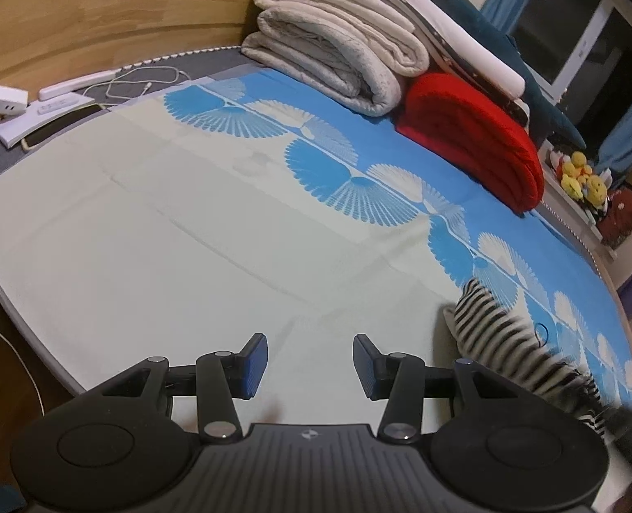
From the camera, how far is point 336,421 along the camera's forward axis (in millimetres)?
254

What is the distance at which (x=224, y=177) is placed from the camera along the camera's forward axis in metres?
0.420

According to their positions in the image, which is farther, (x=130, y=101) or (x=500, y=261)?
(x=500, y=261)

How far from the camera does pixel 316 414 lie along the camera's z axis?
25.2 centimetres

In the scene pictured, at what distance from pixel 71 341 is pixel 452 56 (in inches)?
43.96

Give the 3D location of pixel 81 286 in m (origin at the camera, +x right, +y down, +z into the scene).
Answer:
(-0.230, 0.027, 0.233)

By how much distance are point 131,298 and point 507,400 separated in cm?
29.7

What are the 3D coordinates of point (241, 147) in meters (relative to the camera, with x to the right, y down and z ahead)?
(-0.126, -0.187, 0.485)

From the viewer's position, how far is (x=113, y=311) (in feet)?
0.774

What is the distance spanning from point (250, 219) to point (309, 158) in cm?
21.8

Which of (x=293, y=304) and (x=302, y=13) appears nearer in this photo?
(x=293, y=304)

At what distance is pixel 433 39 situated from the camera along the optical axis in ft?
2.395

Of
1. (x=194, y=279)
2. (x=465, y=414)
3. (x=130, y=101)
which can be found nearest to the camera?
(x=465, y=414)

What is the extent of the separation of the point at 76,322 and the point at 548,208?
1.783m

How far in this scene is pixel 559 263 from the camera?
2.725ft

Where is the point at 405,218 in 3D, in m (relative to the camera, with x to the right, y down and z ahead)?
(0.163, -0.070, 0.538)

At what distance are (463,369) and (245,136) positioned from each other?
0.527 metres

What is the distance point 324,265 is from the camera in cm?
38.2

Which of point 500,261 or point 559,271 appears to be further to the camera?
point 559,271

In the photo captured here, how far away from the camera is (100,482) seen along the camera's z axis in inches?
1.31

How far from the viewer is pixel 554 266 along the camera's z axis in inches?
30.64

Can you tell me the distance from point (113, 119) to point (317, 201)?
39.2 centimetres

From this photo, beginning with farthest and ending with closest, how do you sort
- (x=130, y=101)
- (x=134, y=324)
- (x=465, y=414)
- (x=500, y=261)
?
(x=500, y=261) → (x=130, y=101) → (x=134, y=324) → (x=465, y=414)
